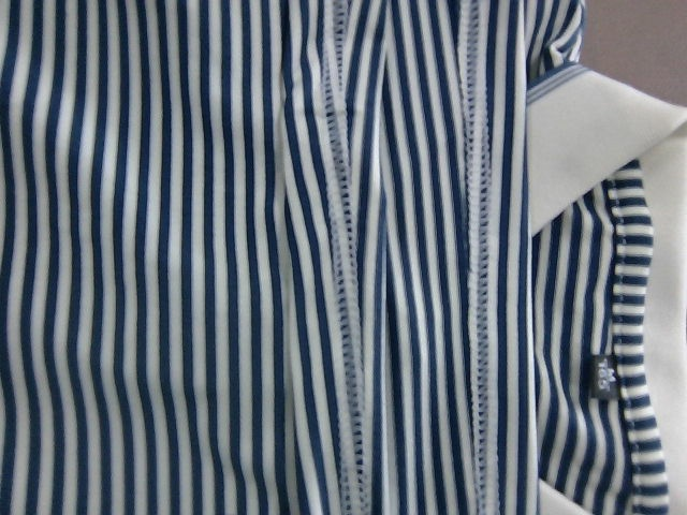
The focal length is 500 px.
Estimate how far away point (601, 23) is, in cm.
18.0
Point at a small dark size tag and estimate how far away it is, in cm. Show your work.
Location: (604, 378)
Edge pixels: (604, 355), (604, 399)
Size in the image = 399 - 355 = 44 px
Physical size ≈ 1.4 cm
Distance = focal length * physical size / size in the image = 500 * 1.4 / 44 = 15.9 cm
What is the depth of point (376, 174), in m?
0.146
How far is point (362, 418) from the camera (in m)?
0.143
